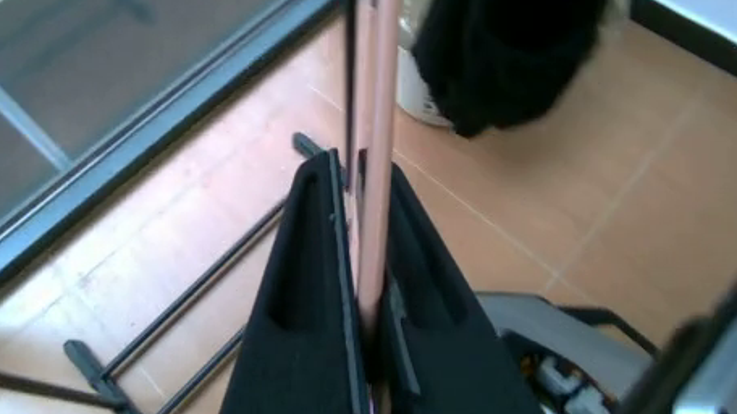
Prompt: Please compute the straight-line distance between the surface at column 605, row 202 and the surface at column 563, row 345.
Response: ~0.52 metres.

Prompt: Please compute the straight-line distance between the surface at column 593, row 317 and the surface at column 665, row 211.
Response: ~0.45 metres.

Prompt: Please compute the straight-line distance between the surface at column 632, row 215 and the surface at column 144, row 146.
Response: ~1.24 metres.

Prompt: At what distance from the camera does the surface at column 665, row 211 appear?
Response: ~1.37 metres.

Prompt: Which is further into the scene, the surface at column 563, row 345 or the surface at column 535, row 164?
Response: The surface at column 535, row 164.

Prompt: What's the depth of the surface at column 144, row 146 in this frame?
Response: ~1.34 metres.

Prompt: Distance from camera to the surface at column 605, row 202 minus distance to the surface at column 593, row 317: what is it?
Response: ~0.29 metres.

